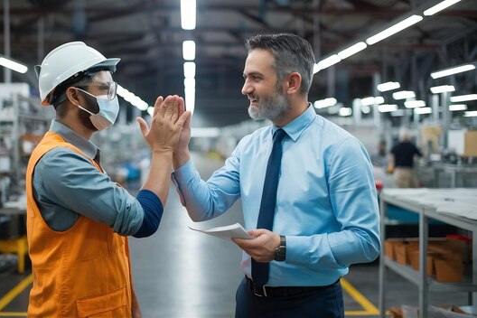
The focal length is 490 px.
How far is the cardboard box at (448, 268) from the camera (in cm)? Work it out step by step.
Endpoints: (434, 270), (463, 270)
Physical span ≈ 19.8 cm
Span in the image = 463 - 434 = 29 px
Distance from the camera = focal length × physical span / span in the image = 490 × 19.8 / 29 = 334.6 cm
